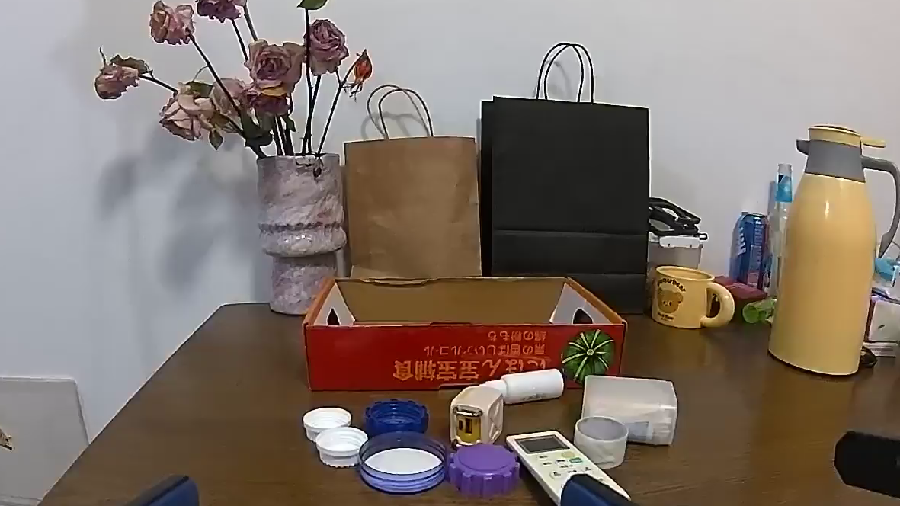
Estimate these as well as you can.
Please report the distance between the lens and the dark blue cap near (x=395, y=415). Depth: 49.7 centimetres.
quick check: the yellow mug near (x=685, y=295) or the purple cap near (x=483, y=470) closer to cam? The purple cap is closer.
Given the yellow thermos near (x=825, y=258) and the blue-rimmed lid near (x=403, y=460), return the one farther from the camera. The yellow thermos is farther.
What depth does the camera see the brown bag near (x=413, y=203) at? Its depth is about 86.1 centimetres.
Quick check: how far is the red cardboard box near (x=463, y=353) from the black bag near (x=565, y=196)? approx 38.5 centimetres
